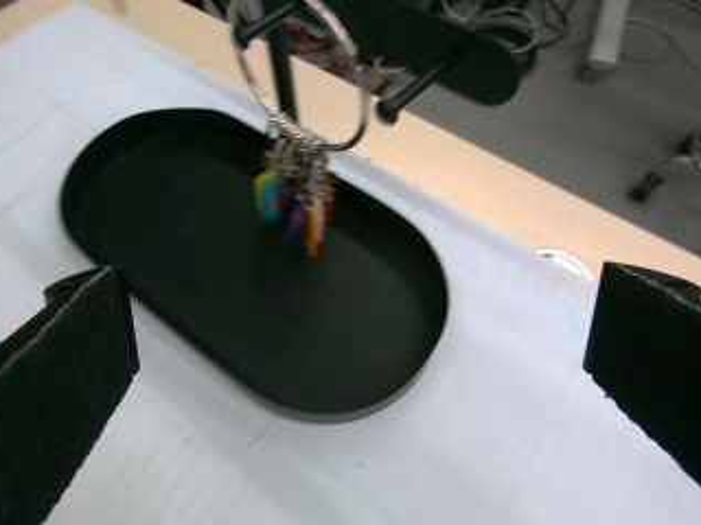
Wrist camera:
Between the tray at (x=393, y=362) and pixel (x=397, y=154), which is at greater depth? Reply in plain English. -> As for the tray at (x=393, y=362) and pixel (x=397, y=154), the farther away is pixel (x=397, y=154).
How far away from the viewer does pixel (x=524, y=340) sit? Reply in plain English. -> The camera sees pixel (x=524, y=340) at a depth of 317 mm.
Find the distance between pixel (x=684, y=29) and the camera. Reply in plain English. -> The distance between the lens and pixel (x=684, y=29) is 1520 mm.
Identify whichever of pixel (x=213, y=127) and pixel (x=531, y=309) lies farther from the camera. Reply in plain English. -> Comparing pixel (x=213, y=127) with pixel (x=531, y=309), the object at greater depth is pixel (x=213, y=127).
How far is pixel (x=531, y=309) located from pixel (x=213, y=127)? Reply in plain English. -> The distance from pixel (x=531, y=309) to pixel (x=213, y=127) is 275 mm.
Report the depth value at pixel (x=533, y=66). Reply in plain English. -> The camera is separated from pixel (x=533, y=66) by 1425 mm.
What's the camera depth reading for pixel (x=518, y=324)? Reply in plain English. -> Pixel (x=518, y=324) sits 322 mm from the camera.
